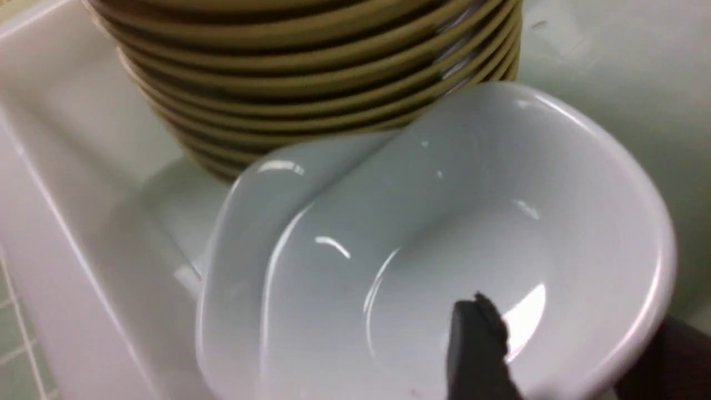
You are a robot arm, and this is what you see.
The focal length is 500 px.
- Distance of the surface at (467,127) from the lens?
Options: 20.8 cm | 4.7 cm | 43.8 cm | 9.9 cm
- 20.8 cm
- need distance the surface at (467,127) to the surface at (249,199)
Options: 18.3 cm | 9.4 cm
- 9.4 cm
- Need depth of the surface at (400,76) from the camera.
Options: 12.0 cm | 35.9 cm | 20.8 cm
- 20.8 cm
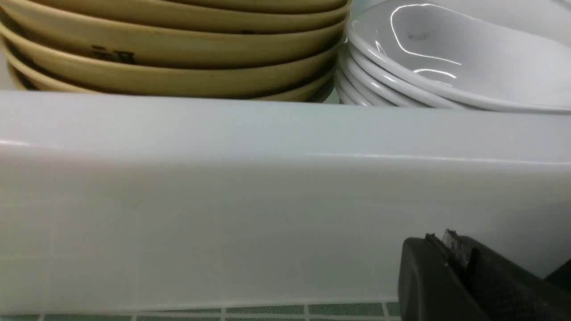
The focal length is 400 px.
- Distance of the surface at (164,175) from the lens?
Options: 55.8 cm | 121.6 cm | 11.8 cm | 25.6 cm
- 11.8 cm
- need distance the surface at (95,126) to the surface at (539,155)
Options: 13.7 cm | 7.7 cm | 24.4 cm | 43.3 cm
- 13.7 cm
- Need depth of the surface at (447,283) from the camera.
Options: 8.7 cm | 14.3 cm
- 8.7 cm
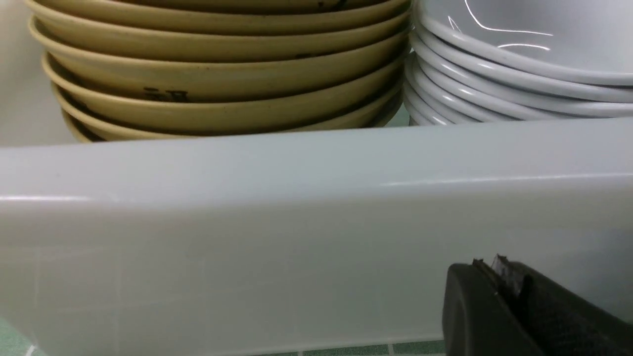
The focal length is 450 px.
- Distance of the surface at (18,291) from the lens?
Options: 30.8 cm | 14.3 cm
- 14.3 cm
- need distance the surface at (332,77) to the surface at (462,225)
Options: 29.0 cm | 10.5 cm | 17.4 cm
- 10.5 cm
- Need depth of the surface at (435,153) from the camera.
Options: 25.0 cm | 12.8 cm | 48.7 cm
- 12.8 cm
